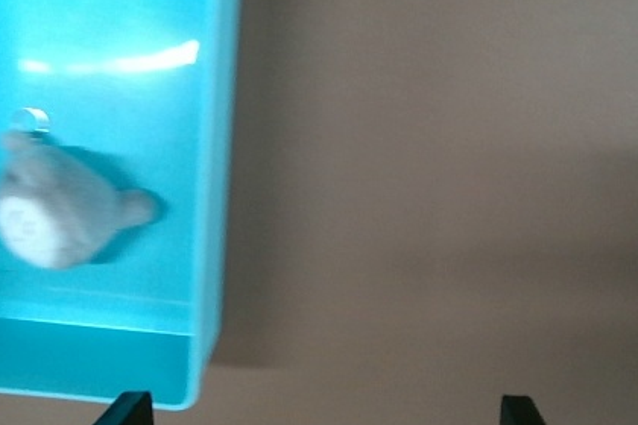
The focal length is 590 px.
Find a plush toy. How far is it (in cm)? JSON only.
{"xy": [56, 213], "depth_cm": 40.9}
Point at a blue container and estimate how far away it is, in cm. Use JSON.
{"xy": [82, 15], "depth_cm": 45.4}
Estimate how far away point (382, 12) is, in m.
0.456
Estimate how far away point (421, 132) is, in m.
0.474
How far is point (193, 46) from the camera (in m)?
0.459
